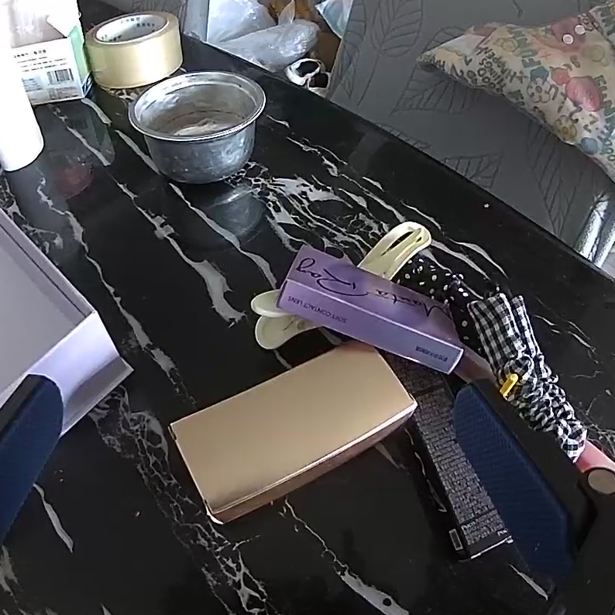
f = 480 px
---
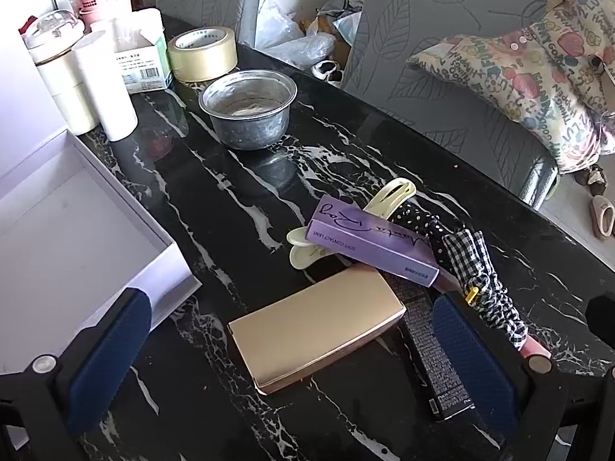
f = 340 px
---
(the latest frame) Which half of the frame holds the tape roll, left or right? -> left
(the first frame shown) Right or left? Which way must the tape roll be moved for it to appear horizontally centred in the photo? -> right
